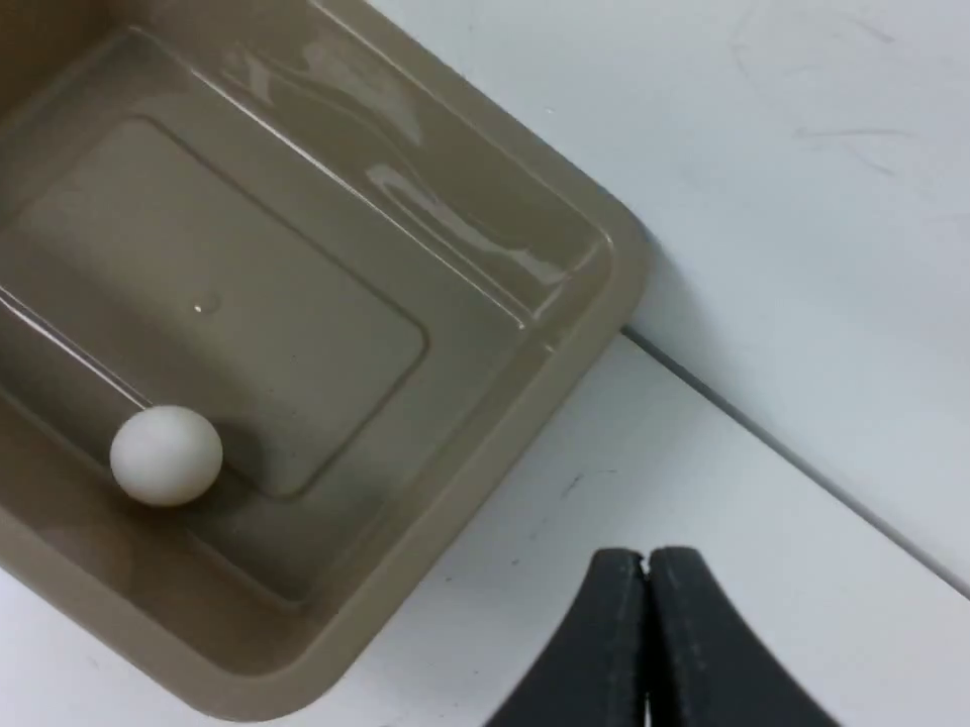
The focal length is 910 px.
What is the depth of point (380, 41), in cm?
34.1
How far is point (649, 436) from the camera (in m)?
0.42
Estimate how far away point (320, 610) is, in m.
0.36
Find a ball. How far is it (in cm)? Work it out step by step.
Pixel: (168, 450)
Edge pixels: (166, 406), (166, 506)
Span in the image = 506 - 406 = 100 px
True span ≈ 3.8 cm
Depth = focal length · true span / span in the image = 910 · 3.8 / 100 = 34.6 cm
